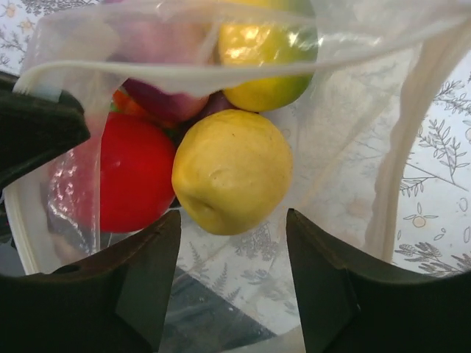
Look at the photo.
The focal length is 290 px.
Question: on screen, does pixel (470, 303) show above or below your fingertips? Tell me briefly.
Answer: In the camera image, pixel (470, 303) is below the fingertips.

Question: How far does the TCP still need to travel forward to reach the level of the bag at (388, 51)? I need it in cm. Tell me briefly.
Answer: Looks like 13.9 centimetres.

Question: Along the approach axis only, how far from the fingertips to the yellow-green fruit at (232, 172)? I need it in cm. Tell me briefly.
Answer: Approx. 2.0 centimetres.

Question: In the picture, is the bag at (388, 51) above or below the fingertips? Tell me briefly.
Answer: In the picture, the bag at (388, 51) is above the fingertips.

